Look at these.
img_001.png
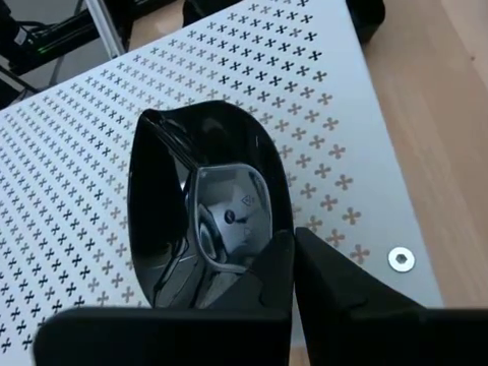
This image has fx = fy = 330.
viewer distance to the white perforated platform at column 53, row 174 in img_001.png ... 23.8 centimetres
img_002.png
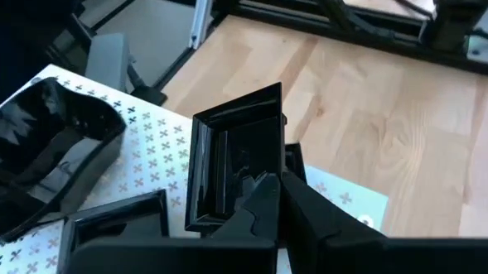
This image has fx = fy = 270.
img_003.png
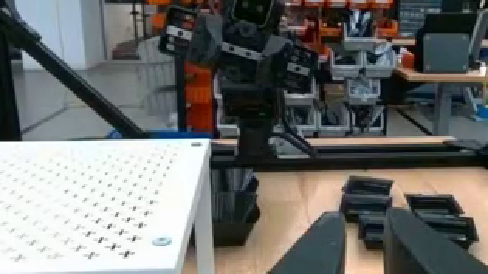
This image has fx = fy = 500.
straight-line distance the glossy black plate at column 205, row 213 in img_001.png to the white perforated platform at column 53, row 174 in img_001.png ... 15.9 centimetres
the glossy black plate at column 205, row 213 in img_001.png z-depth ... 13.5 centimetres
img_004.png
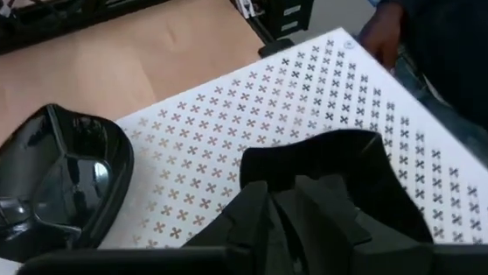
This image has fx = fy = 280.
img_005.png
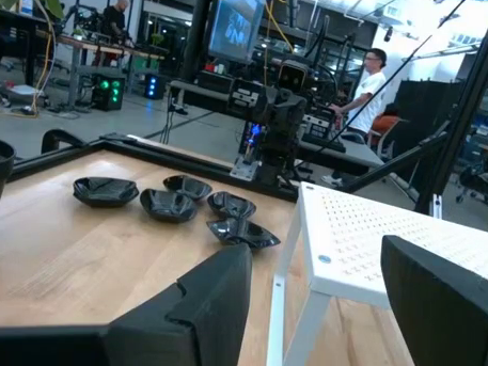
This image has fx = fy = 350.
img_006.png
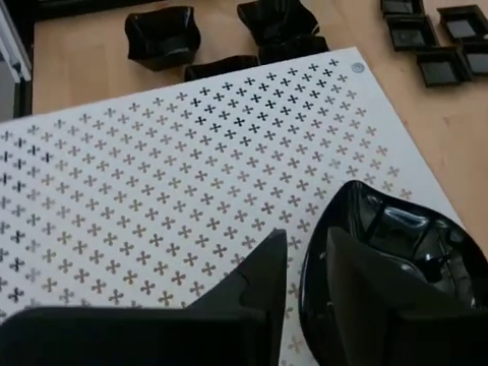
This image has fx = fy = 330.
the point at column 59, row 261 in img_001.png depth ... 19.6 centimetres
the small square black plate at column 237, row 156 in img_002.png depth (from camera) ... 14.0 centimetres
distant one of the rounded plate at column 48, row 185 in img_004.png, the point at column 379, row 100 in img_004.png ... The point at column 379, row 100 in img_004.png
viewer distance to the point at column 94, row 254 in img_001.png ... 18.7 centimetres
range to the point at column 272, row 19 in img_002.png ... 47.5 centimetres
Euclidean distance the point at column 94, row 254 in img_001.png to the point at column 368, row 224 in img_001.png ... 14.7 centimetres
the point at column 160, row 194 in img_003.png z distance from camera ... 31.5 centimetres
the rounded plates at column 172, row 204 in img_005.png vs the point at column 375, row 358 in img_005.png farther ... The rounded plates at column 172, row 204 in img_005.png
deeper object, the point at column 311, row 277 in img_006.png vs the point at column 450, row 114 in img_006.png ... The point at column 450, row 114 in img_006.png
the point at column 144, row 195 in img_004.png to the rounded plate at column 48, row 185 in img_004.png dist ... 5.3 centimetres
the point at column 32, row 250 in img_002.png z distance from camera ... 16.7 centimetres
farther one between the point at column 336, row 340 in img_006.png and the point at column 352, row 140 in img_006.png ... The point at column 352, row 140 in img_006.png
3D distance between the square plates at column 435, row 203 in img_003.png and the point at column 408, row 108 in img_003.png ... 282.3 centimetres
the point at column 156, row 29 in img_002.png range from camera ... 49.9 centimetres
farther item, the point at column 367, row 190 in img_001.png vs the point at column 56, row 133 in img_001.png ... The point at column 56, row 133 in img_001.png
